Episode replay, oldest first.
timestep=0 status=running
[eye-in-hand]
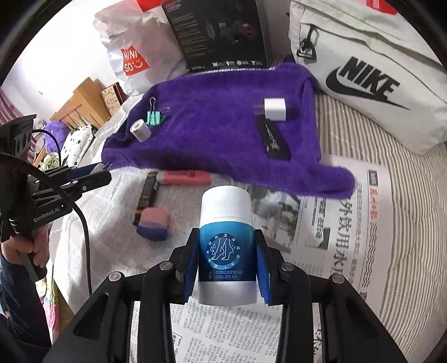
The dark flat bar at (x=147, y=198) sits 0.206 m from the camera.
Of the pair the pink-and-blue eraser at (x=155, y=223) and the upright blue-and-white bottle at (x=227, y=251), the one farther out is the pink-and-blue eraser.
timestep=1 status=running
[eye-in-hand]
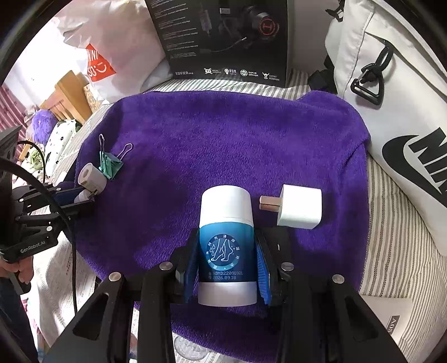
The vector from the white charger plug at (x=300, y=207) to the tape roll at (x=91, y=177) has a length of 0.214 m.
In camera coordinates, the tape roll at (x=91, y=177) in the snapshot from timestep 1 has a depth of 0.153 m.
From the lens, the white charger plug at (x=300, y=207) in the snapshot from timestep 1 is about 0.105 m away.
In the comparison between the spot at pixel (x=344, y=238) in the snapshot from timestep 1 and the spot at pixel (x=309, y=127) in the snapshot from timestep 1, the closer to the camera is the spot at pixel (x=344, y=238) in the snapshot from timestep 1.
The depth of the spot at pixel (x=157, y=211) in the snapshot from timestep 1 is 0.149 m.
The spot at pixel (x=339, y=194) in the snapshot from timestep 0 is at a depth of 0.150 m.
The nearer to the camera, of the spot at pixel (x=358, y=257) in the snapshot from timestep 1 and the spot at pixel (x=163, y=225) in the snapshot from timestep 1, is the spot at pixel (x=358, y=257) in the snapshot from timestep 1.
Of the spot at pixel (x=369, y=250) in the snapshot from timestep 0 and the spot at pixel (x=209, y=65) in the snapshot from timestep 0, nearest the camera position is the spot at pixel (x=369, y=250) in the snapshot from timestep 0.
